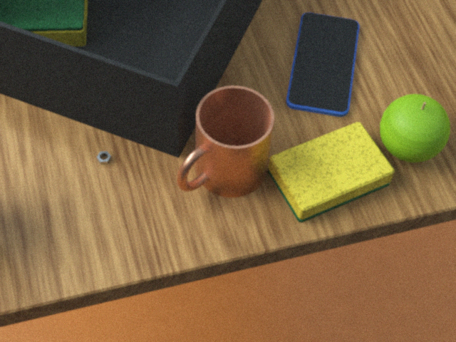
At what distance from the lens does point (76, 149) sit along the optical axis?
86.0cm

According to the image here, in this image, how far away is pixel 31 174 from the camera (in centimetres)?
84.0

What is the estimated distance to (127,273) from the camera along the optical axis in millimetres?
783

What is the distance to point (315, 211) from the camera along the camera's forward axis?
0.815 metres

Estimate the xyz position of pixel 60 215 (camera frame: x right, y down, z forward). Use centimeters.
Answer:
(-16.9, 4.5, 81.5)

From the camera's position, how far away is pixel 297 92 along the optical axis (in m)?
0.904

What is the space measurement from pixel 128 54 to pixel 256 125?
19.3cm

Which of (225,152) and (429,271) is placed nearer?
(225,152)

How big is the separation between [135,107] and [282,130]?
16.9cm

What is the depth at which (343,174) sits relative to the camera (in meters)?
0.823

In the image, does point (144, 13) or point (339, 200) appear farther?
point (144, 13)

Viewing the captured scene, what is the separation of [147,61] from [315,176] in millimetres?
247

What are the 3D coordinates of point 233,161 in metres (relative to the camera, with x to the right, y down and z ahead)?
(0.005, -0.009, 0.778)

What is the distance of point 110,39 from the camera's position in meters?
0.942

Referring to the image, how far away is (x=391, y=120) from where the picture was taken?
2.728 ft

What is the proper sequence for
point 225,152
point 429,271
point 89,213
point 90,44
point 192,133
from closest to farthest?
point 225,152
point 89,213
point 192,133
point 90,44
point 429,271

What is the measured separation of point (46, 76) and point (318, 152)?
0.955 feet
